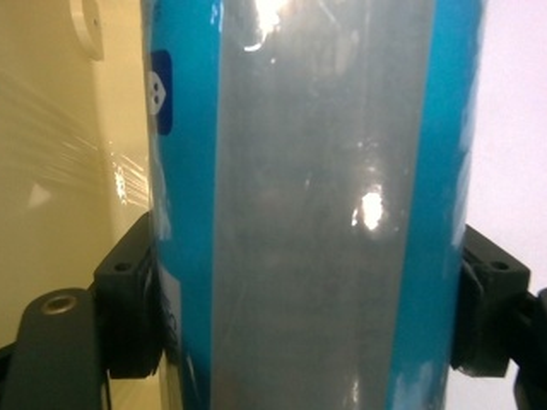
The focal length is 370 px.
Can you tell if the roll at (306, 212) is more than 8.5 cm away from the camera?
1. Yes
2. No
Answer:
2
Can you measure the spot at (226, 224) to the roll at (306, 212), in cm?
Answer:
1.3 cm
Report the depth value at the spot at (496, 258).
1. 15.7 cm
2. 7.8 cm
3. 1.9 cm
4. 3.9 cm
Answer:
2
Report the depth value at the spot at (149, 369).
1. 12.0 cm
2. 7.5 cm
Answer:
2
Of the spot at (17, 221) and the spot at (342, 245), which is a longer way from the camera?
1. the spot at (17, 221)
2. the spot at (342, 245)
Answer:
1
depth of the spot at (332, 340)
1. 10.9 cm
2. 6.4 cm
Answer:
2
